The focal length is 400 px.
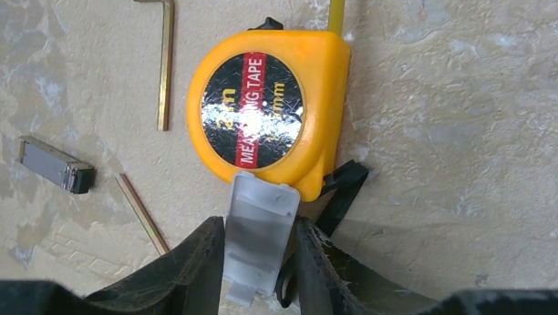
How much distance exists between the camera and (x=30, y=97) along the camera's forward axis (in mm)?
216

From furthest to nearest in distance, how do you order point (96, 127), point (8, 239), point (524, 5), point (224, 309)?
point (8, 239), point (96, 127), point (224, 309), point (524, 5)

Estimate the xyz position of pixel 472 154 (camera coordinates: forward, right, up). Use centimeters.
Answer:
(12.8, 6.1, 0.1)

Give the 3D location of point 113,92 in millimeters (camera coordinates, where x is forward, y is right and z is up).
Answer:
(189, -81, 32)

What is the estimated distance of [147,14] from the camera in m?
0.177

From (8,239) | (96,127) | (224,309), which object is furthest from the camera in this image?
(8,239)

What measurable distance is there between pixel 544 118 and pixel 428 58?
0.125ft

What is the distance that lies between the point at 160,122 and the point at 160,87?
15 mm

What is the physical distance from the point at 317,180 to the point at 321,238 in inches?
0.87

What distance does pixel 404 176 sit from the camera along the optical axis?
0.137 metres

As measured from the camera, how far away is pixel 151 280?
81 millimetres

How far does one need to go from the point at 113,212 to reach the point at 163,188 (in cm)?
3.6

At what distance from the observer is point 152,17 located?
176mm

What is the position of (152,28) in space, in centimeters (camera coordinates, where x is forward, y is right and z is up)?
(17.6, -5.7, 5.8)

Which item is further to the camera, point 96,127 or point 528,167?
point 96,127

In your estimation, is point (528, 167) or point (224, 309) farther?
point (224, 309)

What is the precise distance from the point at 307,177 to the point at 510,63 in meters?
0.071

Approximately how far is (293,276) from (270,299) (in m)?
0.018

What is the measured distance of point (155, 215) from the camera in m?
0.185

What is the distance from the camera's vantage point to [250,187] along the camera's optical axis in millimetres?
136

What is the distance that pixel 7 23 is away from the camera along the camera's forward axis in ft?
0.719

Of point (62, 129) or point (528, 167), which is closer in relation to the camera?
point (528, 167)

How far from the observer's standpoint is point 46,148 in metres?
0.206
